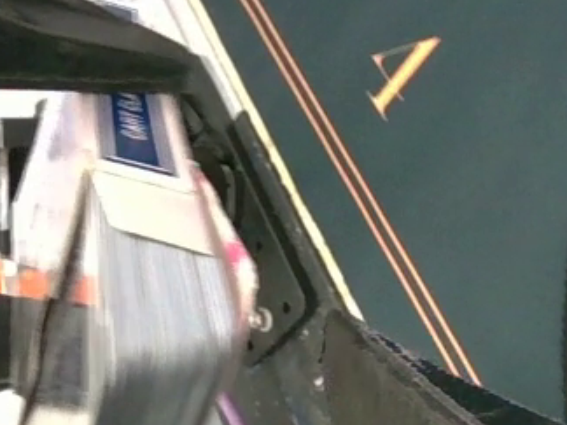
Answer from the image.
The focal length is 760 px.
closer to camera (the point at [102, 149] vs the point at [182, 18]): point at [102, 149]
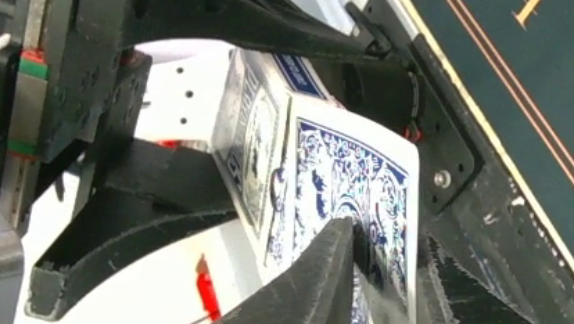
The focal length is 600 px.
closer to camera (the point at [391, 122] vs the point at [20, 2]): point at [20, 2]
